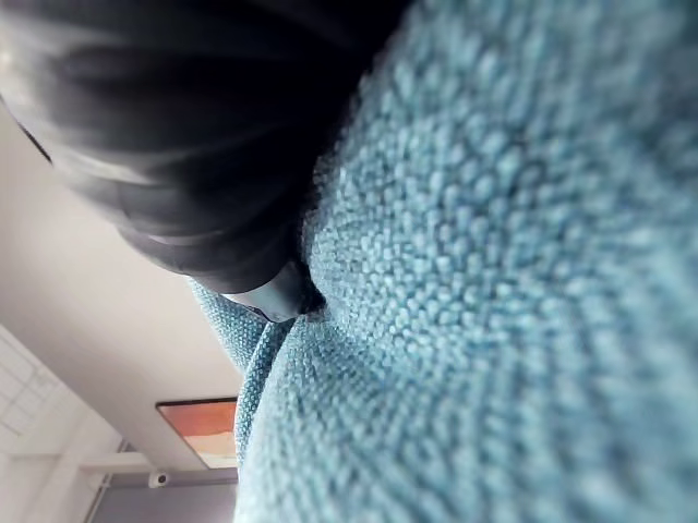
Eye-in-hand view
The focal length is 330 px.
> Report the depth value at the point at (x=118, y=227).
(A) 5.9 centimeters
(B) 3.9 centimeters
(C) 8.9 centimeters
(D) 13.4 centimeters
A
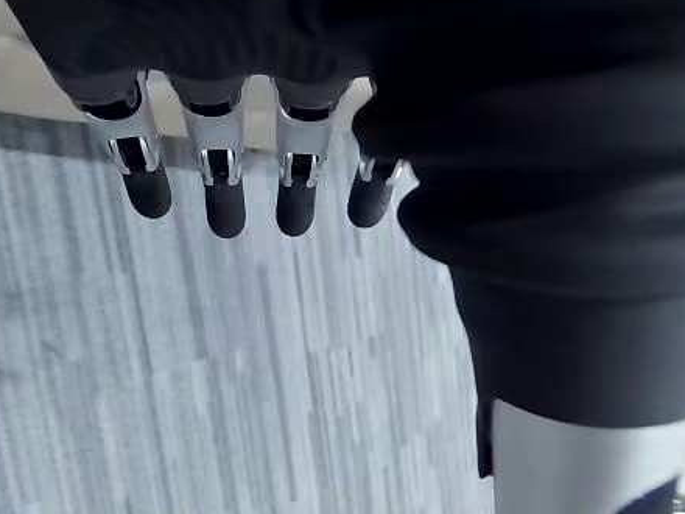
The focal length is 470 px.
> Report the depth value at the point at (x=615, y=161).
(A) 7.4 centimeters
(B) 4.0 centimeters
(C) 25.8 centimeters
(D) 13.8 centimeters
A
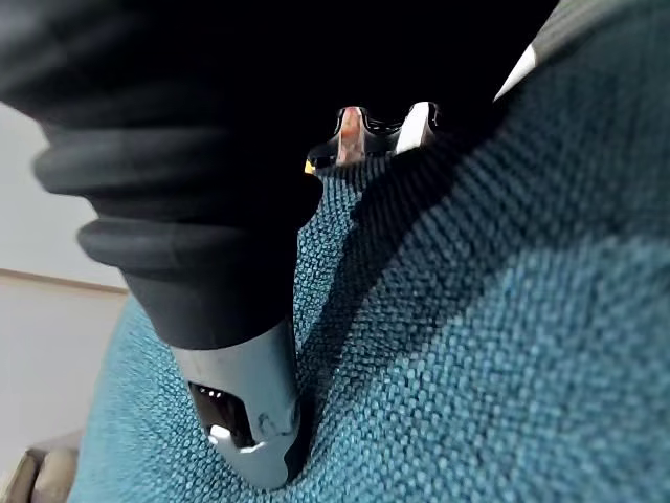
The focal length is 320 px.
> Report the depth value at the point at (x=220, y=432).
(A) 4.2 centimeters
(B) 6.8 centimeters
B
